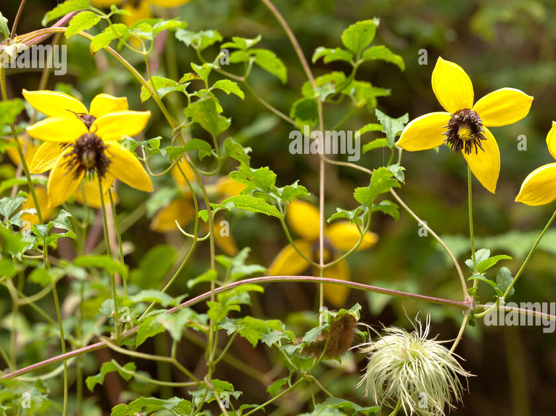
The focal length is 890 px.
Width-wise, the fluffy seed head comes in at 2 inches.
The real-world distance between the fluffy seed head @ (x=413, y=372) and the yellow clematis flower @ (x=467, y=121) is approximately 4 inches.
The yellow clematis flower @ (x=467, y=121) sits 14 inches from the camera.
